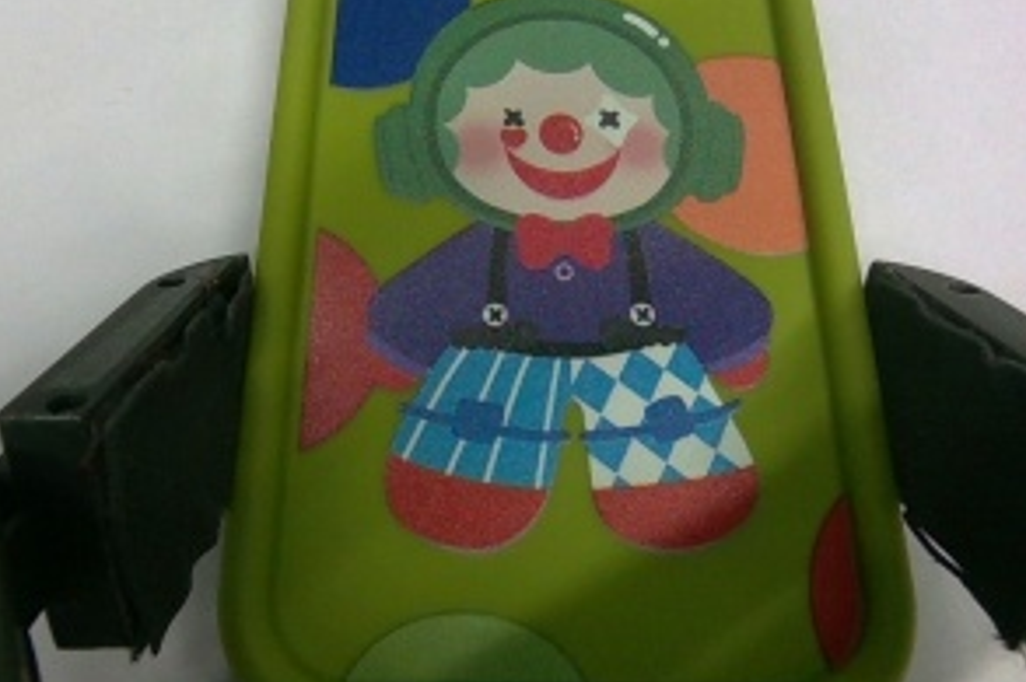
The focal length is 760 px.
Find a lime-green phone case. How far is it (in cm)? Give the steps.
Position in the image: (562, 505)
Opposite edges: (257, 279), (856, 279)
Size in the image = 856 - 257 = 599 px
True size ≈ 6.9 cm
Depth = focal length × true size / size in the image = 760 × 6.9 / 599 = 8.8 cm
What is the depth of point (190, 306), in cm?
7.6
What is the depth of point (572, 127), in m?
0.094
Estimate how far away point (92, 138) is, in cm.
11.3
